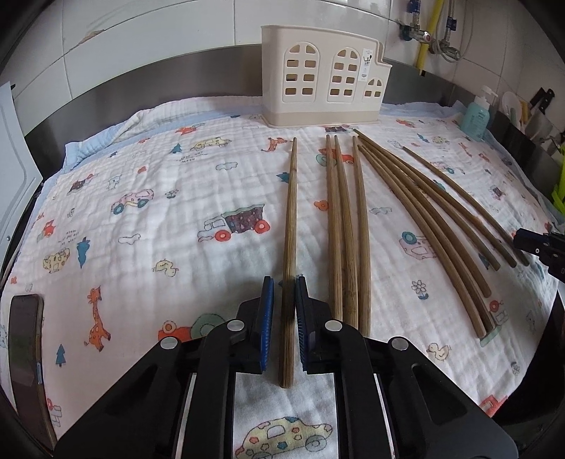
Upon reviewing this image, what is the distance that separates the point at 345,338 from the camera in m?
0.07

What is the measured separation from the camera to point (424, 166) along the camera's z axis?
23.3 cm

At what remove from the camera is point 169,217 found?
6.33 inches

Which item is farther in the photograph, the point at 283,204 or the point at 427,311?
the point at 283,204

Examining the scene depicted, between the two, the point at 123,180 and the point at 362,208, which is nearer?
the point at 362,208

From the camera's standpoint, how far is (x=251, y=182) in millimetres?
191

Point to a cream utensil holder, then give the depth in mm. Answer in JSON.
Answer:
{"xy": [323, 76], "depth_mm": 224}

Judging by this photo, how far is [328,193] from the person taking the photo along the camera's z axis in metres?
0.18

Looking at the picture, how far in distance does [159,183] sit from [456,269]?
282mm

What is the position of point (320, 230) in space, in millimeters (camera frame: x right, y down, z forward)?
(26, 1, 158)

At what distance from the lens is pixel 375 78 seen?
244mm

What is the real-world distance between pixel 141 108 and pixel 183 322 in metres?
0.36

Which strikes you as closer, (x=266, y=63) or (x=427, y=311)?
(x=427, y=311)

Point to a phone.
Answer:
(27,353)

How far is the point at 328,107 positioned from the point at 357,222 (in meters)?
0.19

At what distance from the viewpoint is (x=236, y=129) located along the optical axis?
0.865 feet

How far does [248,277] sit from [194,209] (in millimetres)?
78

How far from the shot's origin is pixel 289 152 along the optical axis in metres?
0.23

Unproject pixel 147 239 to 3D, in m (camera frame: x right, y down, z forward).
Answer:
(-0.108, 0.008, 0.146)
